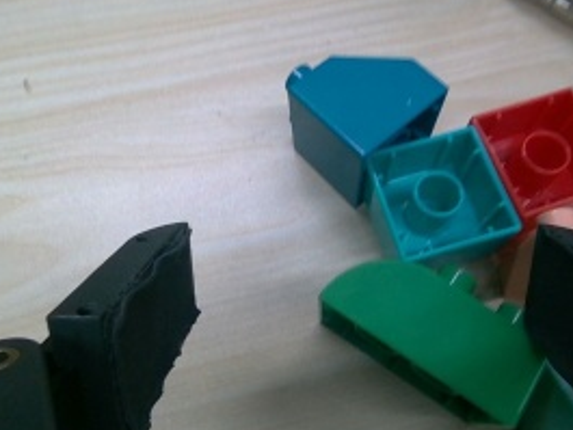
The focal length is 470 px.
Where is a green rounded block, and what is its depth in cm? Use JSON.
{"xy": [405, 310], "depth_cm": 10.3}
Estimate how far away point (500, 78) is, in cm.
16.0
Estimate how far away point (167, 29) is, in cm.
17.2
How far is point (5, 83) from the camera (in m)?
0.17
